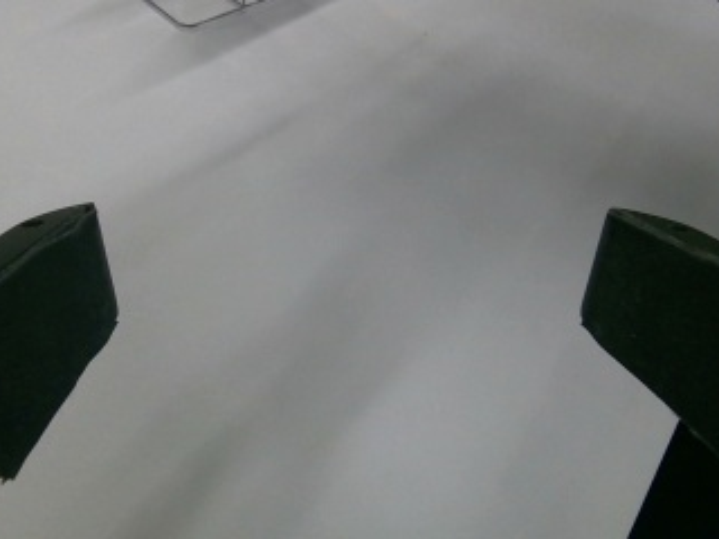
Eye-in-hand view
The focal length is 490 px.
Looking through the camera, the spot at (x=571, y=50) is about 34.3 centimeters away.
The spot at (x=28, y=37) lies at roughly 23.2 centimeters from the camera.
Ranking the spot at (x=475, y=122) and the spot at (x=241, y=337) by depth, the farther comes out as the spot at (x=475, y=122).
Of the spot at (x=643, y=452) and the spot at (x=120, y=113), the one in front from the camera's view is the spot at (x=643, y=452).
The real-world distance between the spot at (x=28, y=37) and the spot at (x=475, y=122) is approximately 23.8 centimeters.
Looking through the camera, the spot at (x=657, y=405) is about 19.9 centimeters away.
